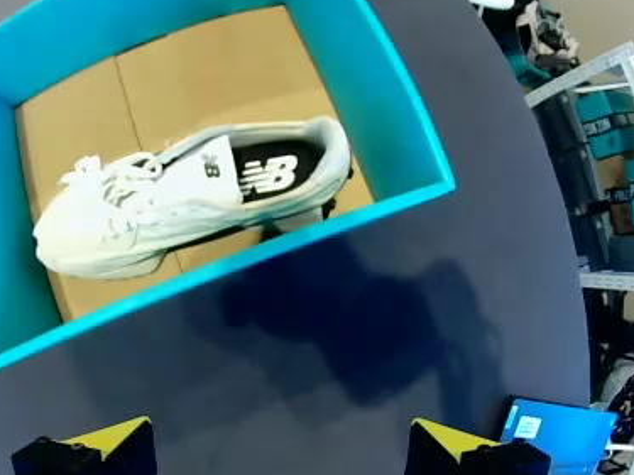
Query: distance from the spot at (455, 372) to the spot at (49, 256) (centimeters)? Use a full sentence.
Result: The real-world distance between the spot at (455, 372) and the spot at (49, 256) is approximately 45.2 centimetres.
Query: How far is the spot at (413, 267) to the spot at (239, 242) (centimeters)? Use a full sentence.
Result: distance from the spot at (413, 267) to the spot at (239, 242) is roughly 18.9 centimetres
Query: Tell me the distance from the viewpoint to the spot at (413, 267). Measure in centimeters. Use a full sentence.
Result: From the look of it, the spot at (413, 267) is 38.4 centimetres from the camera.
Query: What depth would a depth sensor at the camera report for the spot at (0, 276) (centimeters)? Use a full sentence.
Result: From the look of it, the spot at (0, 276) is 21.2 centimetres from the camera.
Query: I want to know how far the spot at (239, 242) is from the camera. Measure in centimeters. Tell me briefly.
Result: The spot at (239, 242) is at a depth of 35.0 centimetres.
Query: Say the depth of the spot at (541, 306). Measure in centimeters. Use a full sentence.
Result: From the lens, the spot at (541, 306) is about 42.5 centimetres away.
